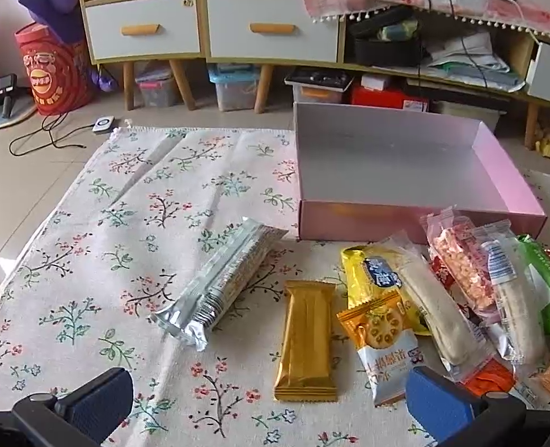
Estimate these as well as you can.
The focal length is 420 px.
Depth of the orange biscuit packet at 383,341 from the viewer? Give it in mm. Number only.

274

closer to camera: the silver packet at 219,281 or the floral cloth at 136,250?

silver packet

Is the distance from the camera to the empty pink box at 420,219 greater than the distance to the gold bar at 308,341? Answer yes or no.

Yes.

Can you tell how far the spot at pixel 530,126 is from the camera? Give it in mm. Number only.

1137

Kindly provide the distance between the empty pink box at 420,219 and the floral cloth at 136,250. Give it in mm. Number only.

257

